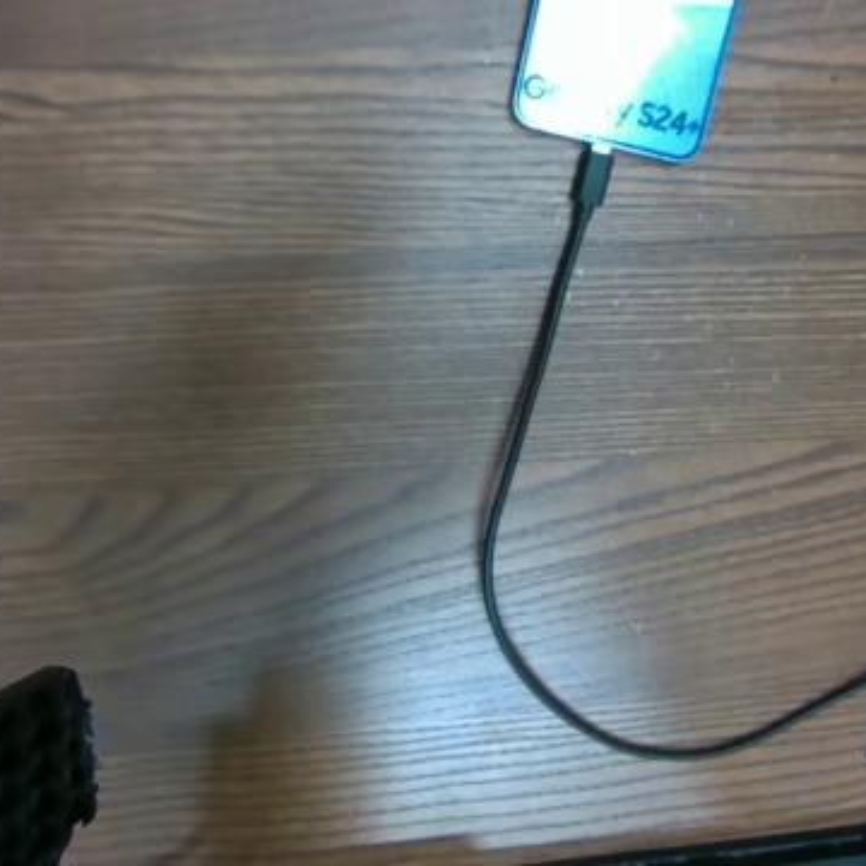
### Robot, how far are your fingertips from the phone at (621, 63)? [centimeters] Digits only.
26.9

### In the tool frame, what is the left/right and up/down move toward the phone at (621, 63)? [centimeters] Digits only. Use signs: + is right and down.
[5.9, -6.8]

